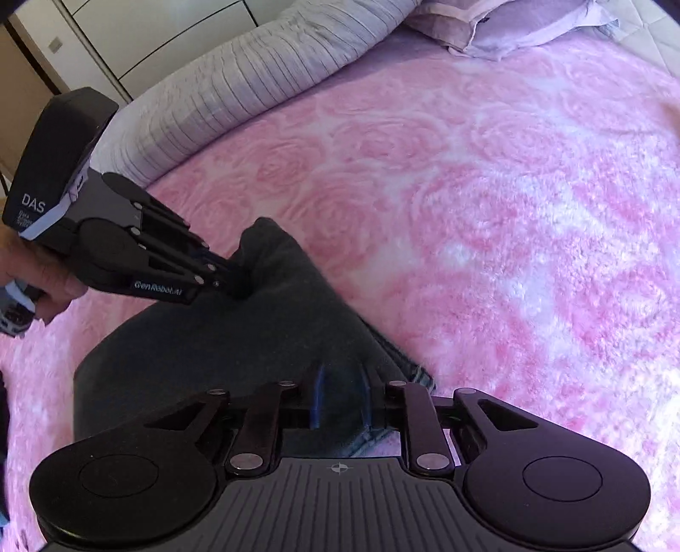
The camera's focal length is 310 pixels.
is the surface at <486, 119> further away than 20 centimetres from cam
Yes
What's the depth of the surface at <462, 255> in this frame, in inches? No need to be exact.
8 inches
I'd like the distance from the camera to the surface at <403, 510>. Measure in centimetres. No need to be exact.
4 centimetres
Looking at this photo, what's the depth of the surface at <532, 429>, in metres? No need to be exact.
0.06 metres
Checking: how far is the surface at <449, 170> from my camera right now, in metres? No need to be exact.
0.24 metres
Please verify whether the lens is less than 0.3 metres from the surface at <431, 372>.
Yes
